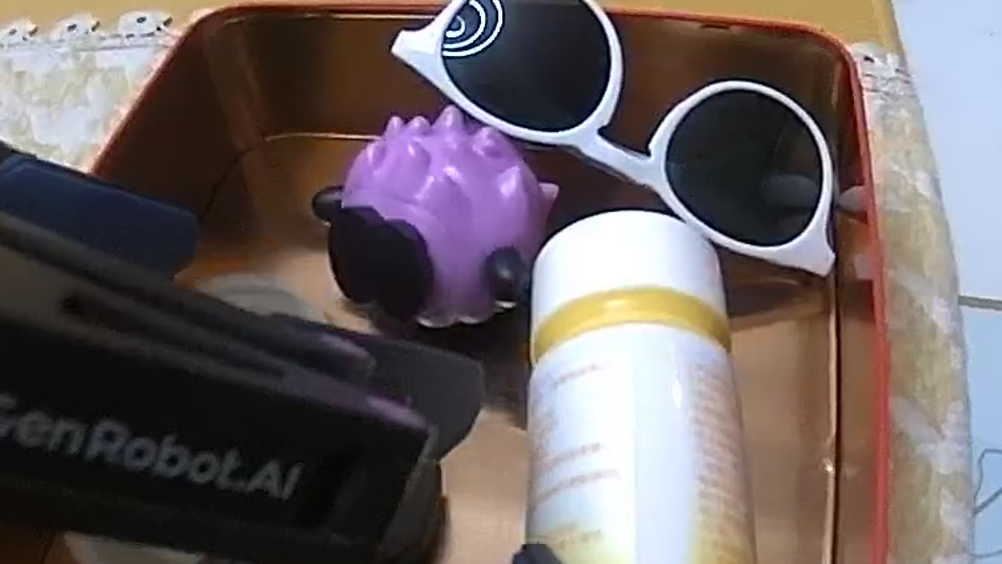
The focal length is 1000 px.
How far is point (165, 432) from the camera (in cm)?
9.0
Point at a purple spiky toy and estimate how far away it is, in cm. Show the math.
Location: (435, 215)
Endpoints: (361, 304), (515, 148)
Size in the image = √((515 - 361)² + (304 - 148)²) = 219 px
Actual size ≈ 5.3 cm
Depth = focal length × actual size / size in the image = 1000 × 5.3 / 219 = 24.2 cm
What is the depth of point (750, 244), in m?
0.238
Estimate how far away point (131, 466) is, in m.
0.089
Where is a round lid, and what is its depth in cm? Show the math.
Location: (612, 251)
Endpoints: (533, 271), (718, 260)
Size in the image = √((718 - 533)² + (271 - 260)²) = 185 px
Actual size ≈ 4.1 cm
Depth = focal length × actual size / size in the image = 1000 × 4.1 / 185 = 22.2 cm
